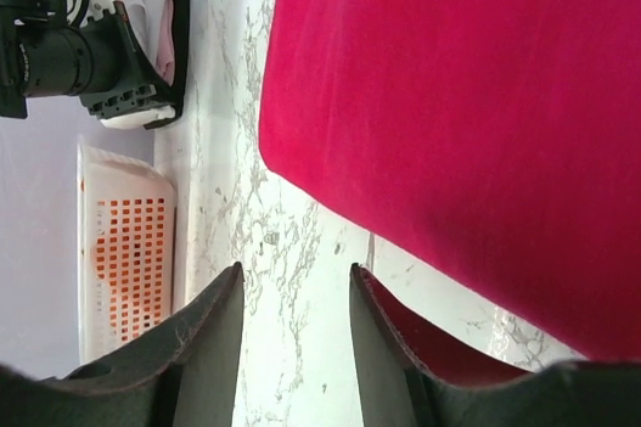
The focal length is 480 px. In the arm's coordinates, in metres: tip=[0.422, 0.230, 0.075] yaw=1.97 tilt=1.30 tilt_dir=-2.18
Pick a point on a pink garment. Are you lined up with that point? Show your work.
Pink garment: at (166, 54)
Spot straight below the gripper: (444, 271)
Offset right in the picture ≈ -0.356 m
Offset up in the picture ≈ 0.214 m
Picture right, in the arm's axes = (cos(yaw), sin(yaw)) = (cos(1.97), sin(1.97)) = (-0.389, 0.921)
Picture up, in the arm's axes = (-sin(yaw), cos(yaw)) = (-0.921, -0.389)
Move = offset right × picture right + offset up × picture up = -0.356 × (-0.389, 0.921) + 0.214 × (-0.921, -0.389) = (-0.059, -0.411) m
Goal = tip + move = (0.422, 0.230) + (-0.059, -0.411) = (0.363, -0.181) m
Length of the move = √((-0.059)² + (-0.411)²) = 0.415 m
Lined up (within 0.02 m)? 0.415 ≥ 0.02, so no
